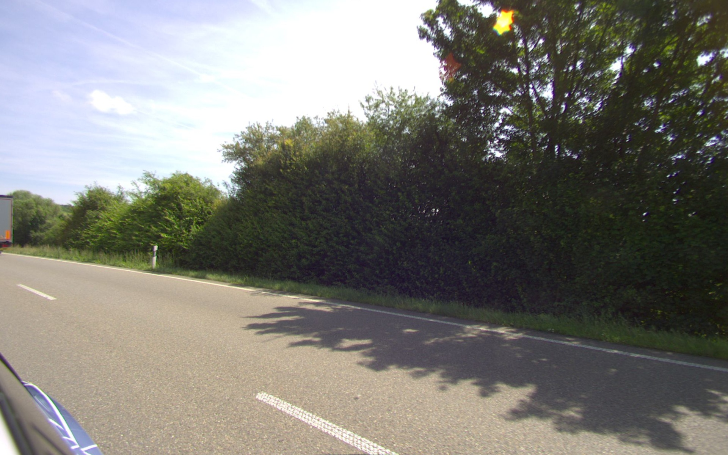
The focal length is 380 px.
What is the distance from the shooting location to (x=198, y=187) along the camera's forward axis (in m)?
20.4

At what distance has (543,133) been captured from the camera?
8.65 m

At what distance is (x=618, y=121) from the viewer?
736 centimetres

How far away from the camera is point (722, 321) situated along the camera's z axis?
6404mm

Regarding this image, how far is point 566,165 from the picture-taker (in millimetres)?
7745

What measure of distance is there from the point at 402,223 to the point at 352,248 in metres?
2.12

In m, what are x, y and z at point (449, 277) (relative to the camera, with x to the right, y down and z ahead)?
(2.21, 1.22, 9.21)

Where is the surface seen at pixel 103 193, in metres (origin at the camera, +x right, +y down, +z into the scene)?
(-18.92, -2.33, 28.10)

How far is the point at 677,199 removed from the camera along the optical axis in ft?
21.4

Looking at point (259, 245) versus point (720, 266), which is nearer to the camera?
point (720, 266)

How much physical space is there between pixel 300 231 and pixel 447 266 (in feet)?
17.2

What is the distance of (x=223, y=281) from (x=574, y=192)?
9.53 m

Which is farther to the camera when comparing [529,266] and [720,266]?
[529,266]

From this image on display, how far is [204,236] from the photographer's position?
16.7 m

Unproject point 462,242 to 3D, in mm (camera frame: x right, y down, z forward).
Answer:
(2565, 398, 9280)

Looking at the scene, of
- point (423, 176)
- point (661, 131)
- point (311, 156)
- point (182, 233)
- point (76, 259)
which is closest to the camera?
point (661, 131)

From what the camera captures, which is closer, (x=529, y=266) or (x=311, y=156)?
(x=529, y=266)

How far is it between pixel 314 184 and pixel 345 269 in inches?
125

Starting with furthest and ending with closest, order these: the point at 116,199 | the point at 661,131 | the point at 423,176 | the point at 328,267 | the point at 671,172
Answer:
the point at 116,199
the point at 328,267
the point at 423,176
the point at 661,131
the point at 671,172

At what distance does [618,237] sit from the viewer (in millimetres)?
7106

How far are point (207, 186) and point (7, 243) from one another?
16038mm

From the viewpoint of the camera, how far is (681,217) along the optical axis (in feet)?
21.2

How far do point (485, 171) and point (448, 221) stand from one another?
1.73 m
